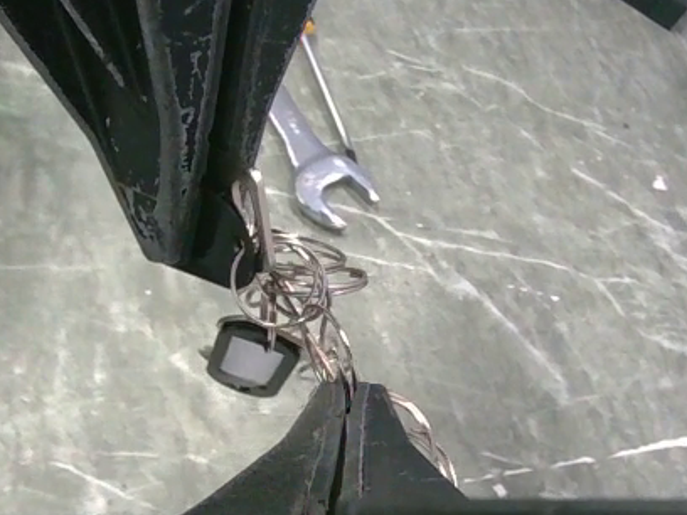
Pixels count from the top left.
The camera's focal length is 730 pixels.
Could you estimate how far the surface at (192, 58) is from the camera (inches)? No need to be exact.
~5 inches
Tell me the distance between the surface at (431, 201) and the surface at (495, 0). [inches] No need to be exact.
~8 inches
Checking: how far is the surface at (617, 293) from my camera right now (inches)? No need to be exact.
~18 inches
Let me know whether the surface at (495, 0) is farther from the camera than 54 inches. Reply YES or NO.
NO
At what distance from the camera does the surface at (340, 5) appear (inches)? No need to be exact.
~20 inches
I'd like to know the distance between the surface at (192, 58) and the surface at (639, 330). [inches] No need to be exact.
~16 inches
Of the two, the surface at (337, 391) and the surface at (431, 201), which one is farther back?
the surface at (431, 201)
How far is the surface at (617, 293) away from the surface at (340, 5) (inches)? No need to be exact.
~11 inches
